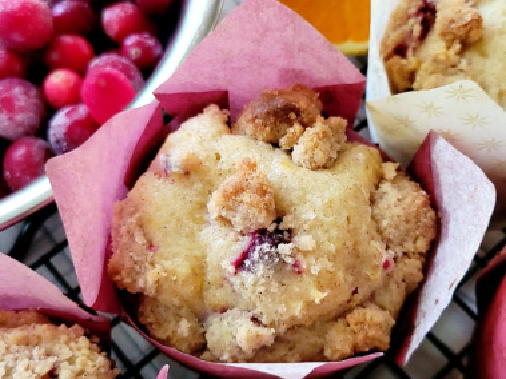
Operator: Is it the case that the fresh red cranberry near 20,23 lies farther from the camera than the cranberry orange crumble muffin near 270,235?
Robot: Yes.
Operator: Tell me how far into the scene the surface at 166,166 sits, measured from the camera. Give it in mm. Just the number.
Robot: 230
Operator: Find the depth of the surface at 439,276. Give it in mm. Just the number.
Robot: 226
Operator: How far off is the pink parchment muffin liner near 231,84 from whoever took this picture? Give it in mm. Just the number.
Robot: 244
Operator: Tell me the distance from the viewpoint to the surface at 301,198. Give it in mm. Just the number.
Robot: 223
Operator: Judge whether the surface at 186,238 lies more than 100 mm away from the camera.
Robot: Yes.
